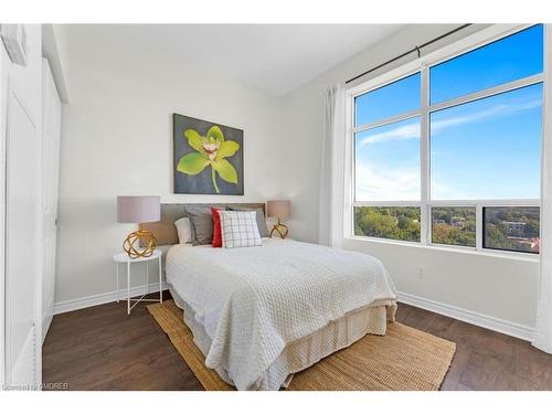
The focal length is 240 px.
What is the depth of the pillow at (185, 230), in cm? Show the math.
Opposite edges: (181, 217), (188, 243)
True span ≈ 32.3 cm
Span in the image = √((188 − 181)² + (243 − 217)²) = 27 px
Distance from the camera = focal length × true span ÷ span in the image = 240 × 32.3 ÷ 27 = 287.1 cm
